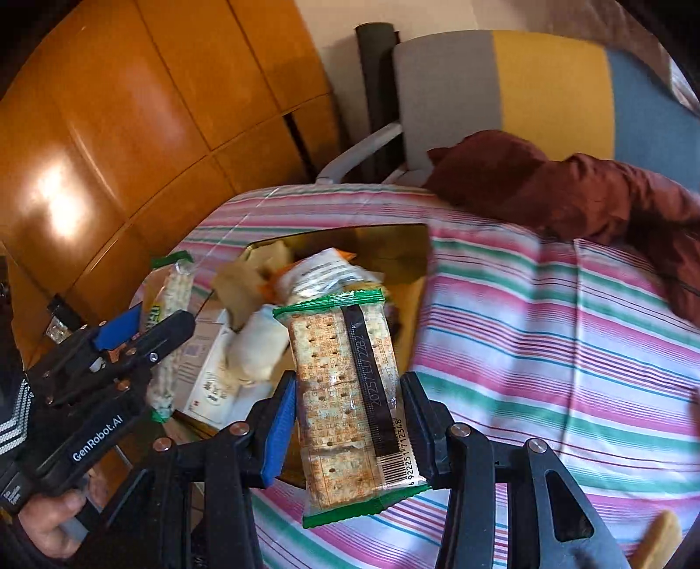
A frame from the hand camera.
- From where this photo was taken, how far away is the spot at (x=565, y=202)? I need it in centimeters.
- It's 22.6 centimeters away.
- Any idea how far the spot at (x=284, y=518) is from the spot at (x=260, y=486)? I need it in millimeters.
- Close to 177 millimeters.
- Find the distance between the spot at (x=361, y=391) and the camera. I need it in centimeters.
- The depth is 11.1 centimeters.
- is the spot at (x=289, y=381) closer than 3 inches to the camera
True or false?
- False
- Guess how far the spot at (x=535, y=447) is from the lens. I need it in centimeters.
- It's about 6.2 centimeters away.
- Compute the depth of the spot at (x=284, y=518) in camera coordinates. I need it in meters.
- 0.170 meters, roughly.
